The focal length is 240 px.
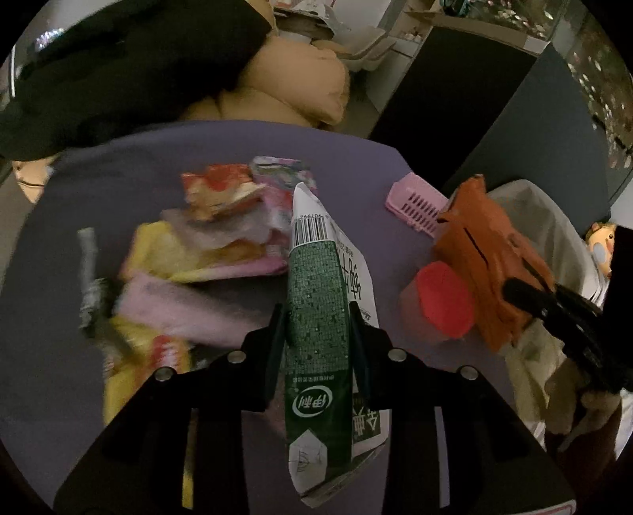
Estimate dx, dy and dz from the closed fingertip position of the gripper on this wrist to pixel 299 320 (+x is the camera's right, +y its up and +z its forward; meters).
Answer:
(-0.006, 0.004, -0.020)

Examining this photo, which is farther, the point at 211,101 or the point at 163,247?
the point at 211,101

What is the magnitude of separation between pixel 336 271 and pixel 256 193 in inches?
3.58

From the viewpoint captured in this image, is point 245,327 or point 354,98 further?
point 354,98

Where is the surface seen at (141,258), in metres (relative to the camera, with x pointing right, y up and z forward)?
(-0.119, -0.003, 0.138)

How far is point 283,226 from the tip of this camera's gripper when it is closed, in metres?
0.069

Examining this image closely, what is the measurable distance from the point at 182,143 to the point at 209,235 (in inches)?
6.62

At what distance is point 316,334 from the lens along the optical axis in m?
0.105

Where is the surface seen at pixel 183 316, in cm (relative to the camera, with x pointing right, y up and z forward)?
(-7.5, -3.6, 12.2)

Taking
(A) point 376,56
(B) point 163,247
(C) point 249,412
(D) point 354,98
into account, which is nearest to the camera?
(C) point 249,412

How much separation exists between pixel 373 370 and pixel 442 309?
0.126 m

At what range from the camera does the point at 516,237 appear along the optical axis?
0.132 meters

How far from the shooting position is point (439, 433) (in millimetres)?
134

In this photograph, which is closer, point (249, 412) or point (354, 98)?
point (249, 412)

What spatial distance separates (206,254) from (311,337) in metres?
0.089

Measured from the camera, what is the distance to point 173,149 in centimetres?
22.9

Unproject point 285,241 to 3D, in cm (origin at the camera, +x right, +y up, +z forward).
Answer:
(-1.9, 0.8, 16.9)

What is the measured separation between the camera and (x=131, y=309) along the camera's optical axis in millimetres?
114

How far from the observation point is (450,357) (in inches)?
7.06

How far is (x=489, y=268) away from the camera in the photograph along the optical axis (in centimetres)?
14.9

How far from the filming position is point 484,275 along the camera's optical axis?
15.6cm

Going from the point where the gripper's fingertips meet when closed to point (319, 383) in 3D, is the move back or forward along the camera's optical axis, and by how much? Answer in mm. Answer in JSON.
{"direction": "back", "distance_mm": 38}

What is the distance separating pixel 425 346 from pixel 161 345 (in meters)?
0.196

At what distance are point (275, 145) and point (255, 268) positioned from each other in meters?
0.195

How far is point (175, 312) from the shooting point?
0.401ft

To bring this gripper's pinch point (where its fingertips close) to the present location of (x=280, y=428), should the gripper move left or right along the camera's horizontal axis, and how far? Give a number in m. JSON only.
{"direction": "left", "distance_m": 0.020}

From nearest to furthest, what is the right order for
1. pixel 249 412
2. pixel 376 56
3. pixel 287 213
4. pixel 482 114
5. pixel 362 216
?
pixel 249 412 < pixel 287 213 < pixel 362 216 < pixel 482 114 < pixel 376 56
